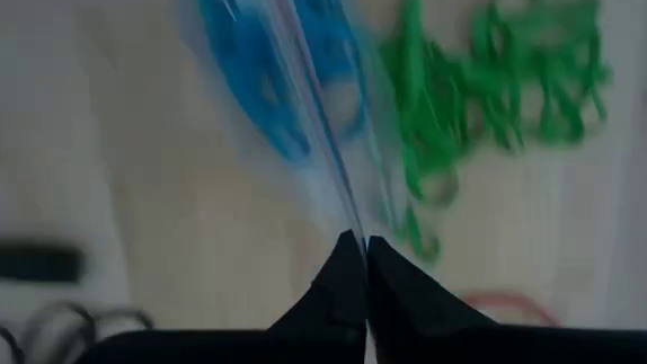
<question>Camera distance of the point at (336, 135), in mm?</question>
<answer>195 millimeters</answer>
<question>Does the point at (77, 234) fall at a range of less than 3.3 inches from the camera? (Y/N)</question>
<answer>N</answer>
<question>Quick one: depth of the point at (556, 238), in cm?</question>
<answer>23 centimeters</answer>
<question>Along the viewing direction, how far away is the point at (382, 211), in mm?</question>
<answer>208 millimeters</answer>
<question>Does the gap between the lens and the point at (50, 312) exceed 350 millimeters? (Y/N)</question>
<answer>N</answer>
